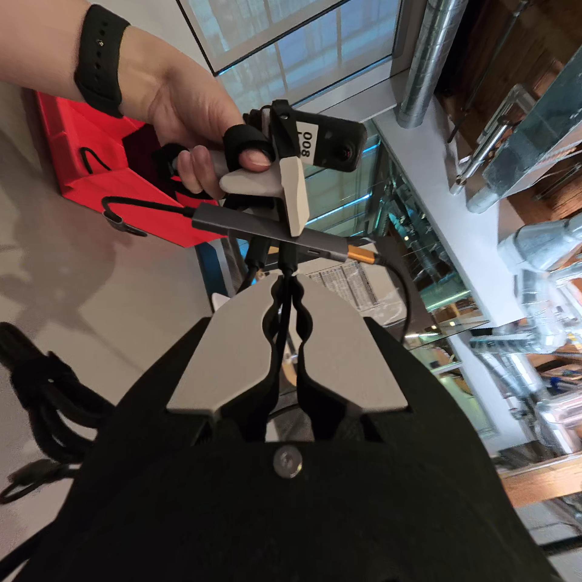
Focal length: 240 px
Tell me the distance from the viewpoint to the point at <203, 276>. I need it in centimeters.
60.1 cm
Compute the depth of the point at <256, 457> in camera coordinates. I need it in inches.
2.0 in
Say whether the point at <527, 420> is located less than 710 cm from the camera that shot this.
yes
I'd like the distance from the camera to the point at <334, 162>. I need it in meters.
0.259 m
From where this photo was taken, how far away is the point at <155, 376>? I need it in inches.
2.9 in
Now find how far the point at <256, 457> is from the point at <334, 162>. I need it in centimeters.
27.5 cm
